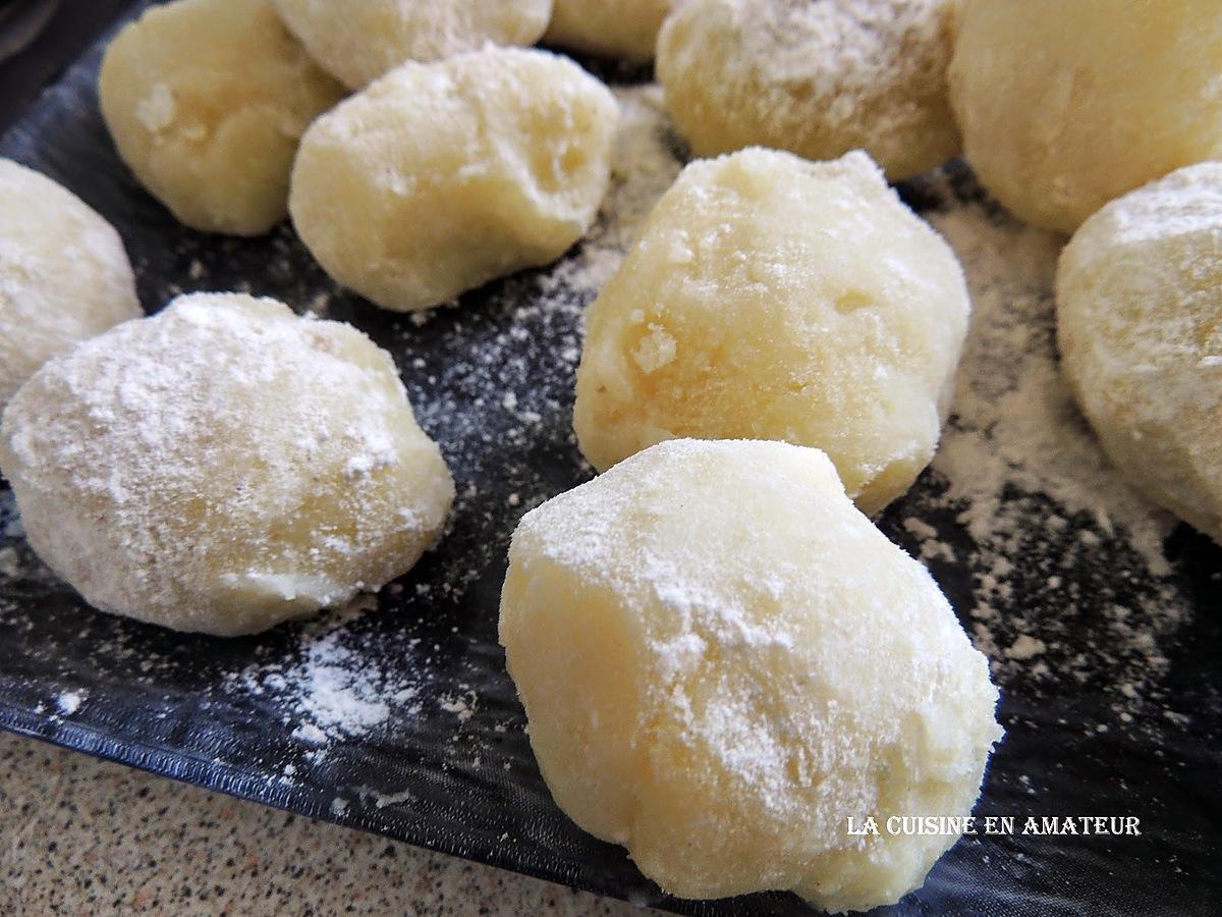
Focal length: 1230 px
From the lens, the dough ball at [780, 322] is about 158mm away.
Measured across, the dough ball at [780, 322] comes to 50mm.
